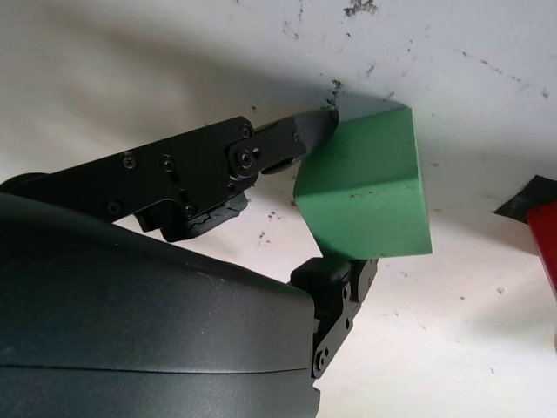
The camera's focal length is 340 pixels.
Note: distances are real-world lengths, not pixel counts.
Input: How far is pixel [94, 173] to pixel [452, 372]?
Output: around 372 millimetres
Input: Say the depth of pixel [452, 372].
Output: around 335 millimetres
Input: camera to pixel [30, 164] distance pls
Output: around 236 millimetres
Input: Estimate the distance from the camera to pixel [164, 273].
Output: around 61 millimetres
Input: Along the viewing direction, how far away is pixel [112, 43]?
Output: around 158 millimetres
